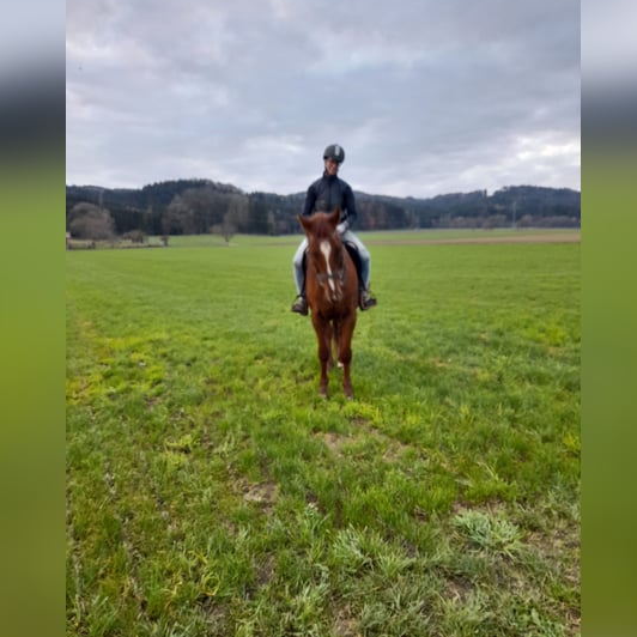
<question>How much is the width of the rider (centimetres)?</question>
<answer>The real-world width of the rider is close to 48 centimeters.</answer>
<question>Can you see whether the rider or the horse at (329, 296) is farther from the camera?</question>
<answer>In this photo, of the rider and the horse at (329, 296), the more distant one is the rider.</answer>
